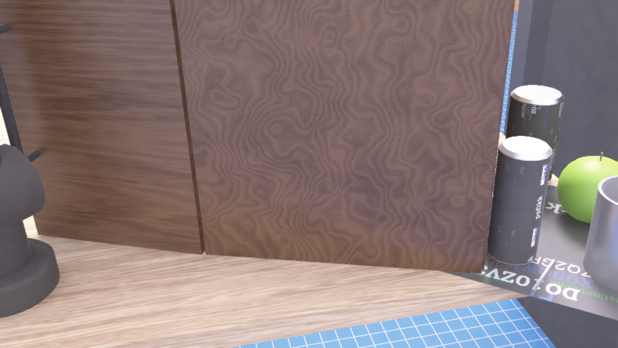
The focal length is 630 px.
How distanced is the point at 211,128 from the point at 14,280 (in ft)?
0.818

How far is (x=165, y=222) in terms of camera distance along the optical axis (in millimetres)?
714

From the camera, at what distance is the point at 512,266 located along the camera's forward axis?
68.9cm

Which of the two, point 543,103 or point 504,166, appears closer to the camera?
point 504,166

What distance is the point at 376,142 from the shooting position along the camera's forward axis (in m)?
0.630

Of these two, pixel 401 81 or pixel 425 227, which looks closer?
pixel 401 81

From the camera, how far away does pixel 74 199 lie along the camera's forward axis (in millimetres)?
732

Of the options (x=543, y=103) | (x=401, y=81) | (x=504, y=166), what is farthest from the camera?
(x=543, y=103)

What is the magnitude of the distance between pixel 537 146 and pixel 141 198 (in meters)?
0.429

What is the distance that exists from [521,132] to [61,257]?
587mm

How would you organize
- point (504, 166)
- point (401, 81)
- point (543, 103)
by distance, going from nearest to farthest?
point (401, 81) → point (504, 166) → point (543, 103)

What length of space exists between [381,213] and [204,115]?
210mm

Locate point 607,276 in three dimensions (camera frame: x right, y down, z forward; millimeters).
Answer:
(306, 105, 648)

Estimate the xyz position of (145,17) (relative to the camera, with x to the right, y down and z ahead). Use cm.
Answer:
(-15.7, -15.0, 60.7)

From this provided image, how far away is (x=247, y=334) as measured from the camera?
0.627 metres

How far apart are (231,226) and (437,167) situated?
0.236 m

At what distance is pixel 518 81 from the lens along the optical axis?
239.5cm

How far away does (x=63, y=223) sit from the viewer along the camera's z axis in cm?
75.3

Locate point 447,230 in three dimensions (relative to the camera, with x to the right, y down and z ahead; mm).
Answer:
(145, 59, 662)

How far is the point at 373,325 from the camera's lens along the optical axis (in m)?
1.697

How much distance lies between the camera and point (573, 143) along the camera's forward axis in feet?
4.664

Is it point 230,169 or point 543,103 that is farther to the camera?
point 543,103

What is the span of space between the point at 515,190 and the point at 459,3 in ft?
0.672
